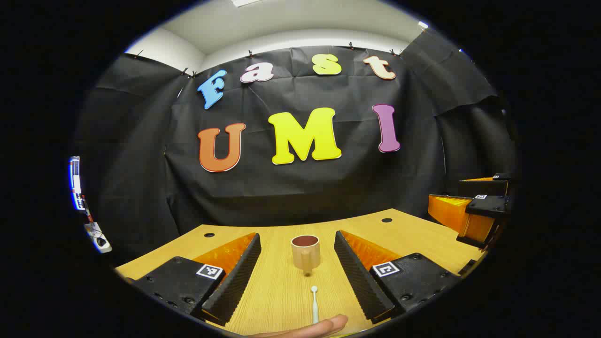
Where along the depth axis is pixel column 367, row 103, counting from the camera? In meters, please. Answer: Along the camera's viewing axis, pixel column 367, row 103 is 0.683 m out.
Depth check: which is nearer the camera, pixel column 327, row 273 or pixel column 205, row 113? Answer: Of pixel column 205, row 113 and pixel column 327, row 273, the one nearer the lens is pixel column 327, row 273.
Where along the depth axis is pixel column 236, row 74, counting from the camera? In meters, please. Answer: From where the picture was taken, pixel column 236, row 74 is about 0.730 m away.
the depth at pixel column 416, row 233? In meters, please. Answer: The camera is separated from pixel column 416, row 233 by 0.374 m.
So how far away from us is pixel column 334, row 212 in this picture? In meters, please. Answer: As far as I can tell, pixel column 334, row 212 is 0.703 m from the camera.
